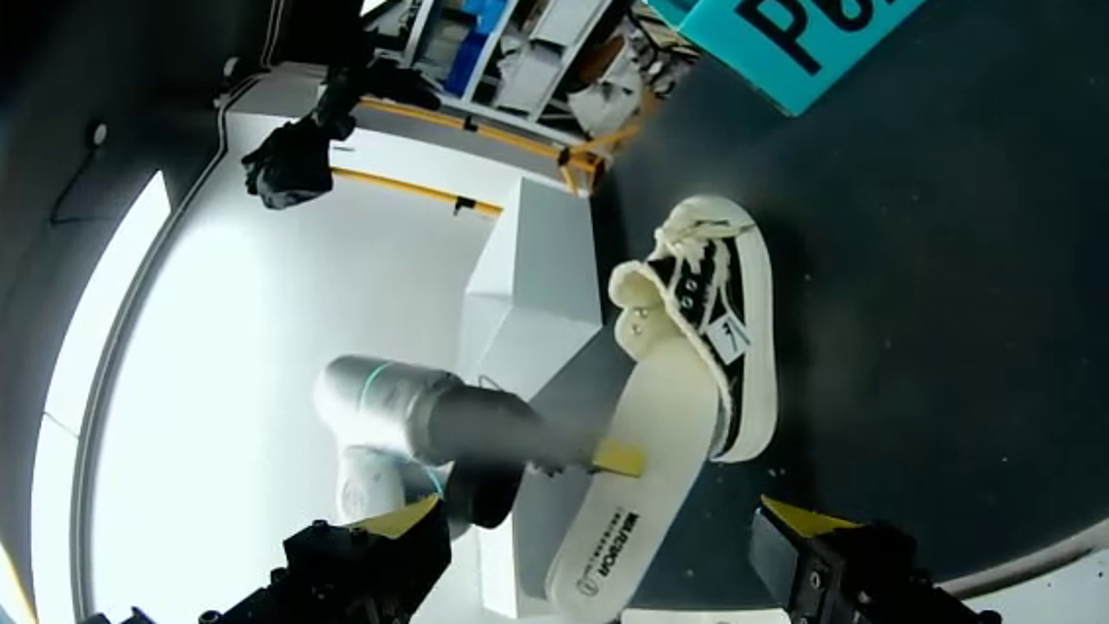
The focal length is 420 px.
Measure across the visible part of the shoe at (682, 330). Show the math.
True size ~ 13.4 cm
Endpoints: (617, 334), (772, 326)
Apparent size = sqrt((772 - 617)**2 + (334 - 326)**2) = 155 px
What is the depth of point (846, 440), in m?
0.26
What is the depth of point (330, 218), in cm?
172.5
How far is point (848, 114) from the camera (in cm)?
27.3
